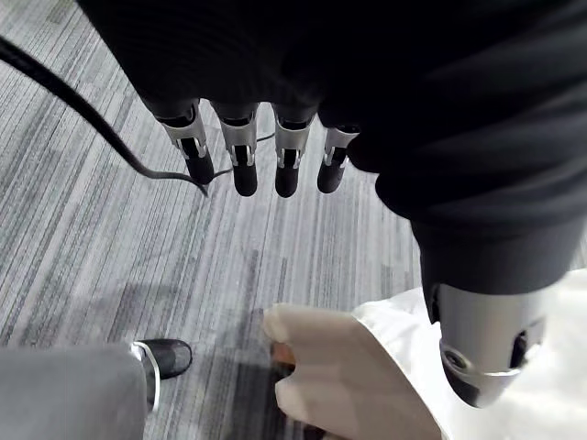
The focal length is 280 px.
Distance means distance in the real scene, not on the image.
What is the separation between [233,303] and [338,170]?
0.47 metres

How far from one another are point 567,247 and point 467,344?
4.6cm

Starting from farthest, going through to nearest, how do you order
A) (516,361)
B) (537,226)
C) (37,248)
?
(37,248) > (516,361) > (537,226)

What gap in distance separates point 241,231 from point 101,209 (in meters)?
0.27

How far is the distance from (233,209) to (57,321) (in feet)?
1.20

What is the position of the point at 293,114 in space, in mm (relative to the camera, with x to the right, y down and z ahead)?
(-4, -49, 119)

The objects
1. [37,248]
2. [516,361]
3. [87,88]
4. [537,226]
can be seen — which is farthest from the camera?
[87,88]

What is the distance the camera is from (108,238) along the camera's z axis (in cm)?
53.3

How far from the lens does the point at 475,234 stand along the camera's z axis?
6.7 centimetres

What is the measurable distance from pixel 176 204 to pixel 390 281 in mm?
540

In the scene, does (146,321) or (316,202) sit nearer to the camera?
(146,321)

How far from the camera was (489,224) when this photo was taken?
0.06 meters

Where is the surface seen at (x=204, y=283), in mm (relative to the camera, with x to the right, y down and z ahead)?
(-196, 112, 563)

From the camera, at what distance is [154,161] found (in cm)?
60.4

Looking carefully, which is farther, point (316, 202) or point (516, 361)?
point (316, 202)

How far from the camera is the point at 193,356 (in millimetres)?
515

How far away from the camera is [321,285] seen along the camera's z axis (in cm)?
64.1

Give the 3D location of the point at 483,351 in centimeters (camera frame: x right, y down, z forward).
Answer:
(6.3, 4.2, 9.6)

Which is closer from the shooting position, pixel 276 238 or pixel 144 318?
pixel 144 318

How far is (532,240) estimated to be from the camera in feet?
0.21

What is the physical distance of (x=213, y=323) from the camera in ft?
1.78

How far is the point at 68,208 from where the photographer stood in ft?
1.73

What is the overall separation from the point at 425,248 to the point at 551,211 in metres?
0.03
